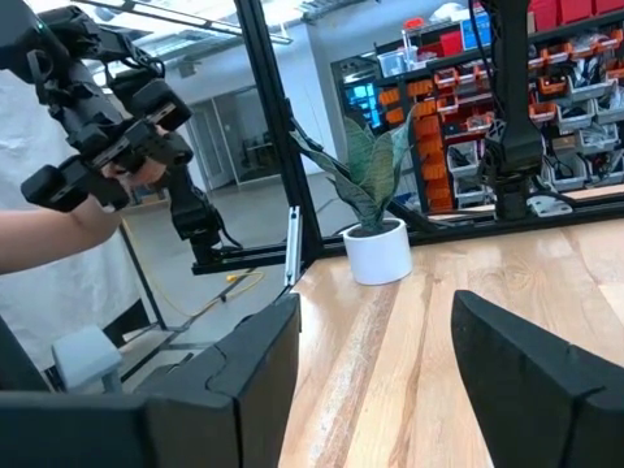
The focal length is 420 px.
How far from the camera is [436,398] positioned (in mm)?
357

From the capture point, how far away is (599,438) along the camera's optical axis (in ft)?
0.17

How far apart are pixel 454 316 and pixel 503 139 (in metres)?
0.59

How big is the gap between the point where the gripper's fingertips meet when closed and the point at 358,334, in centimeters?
40.2

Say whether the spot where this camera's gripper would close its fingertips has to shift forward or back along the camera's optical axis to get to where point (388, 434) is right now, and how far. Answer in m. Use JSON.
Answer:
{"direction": "forward", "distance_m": 0.226}

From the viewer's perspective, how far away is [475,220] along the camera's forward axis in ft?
2.40

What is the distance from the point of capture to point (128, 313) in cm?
280.2

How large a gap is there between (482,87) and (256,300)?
2.06 m

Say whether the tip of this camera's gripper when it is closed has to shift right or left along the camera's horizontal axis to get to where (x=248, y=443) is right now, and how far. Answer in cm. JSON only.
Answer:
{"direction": "left", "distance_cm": 2.5}

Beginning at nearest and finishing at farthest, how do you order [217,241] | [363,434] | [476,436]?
[476,436] → [363,434] → [217,241]

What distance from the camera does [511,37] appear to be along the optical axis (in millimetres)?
559

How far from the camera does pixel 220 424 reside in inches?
2.12

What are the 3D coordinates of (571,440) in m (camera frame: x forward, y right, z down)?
(0.059, 0.038, 0.030)

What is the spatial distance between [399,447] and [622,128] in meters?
2.27

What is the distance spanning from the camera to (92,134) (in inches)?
16.98

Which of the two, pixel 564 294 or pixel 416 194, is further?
pixel 416 194

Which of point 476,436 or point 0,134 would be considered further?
point 0,134

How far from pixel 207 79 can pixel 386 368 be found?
494.1 cm

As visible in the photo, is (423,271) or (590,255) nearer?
(590,255)

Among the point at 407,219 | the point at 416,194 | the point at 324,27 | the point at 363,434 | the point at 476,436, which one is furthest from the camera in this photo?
the point at 324,27

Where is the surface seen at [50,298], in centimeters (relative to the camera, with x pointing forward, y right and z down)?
(226.4, -137.8, 34.0)

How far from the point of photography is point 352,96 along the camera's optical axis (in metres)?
4.83

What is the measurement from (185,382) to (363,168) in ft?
1.81

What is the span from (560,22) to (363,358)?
219.4 cm

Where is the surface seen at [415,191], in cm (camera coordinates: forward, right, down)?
(283.2, 70.4, -28.6)

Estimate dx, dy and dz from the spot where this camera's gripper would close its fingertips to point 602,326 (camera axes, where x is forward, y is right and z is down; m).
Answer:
(0.277, 0.262, 0.069)

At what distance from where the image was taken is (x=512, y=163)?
2.049 ft
